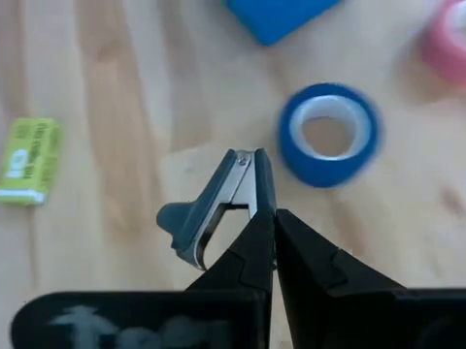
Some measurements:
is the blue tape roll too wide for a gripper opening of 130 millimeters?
nope

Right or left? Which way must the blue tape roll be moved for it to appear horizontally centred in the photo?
left

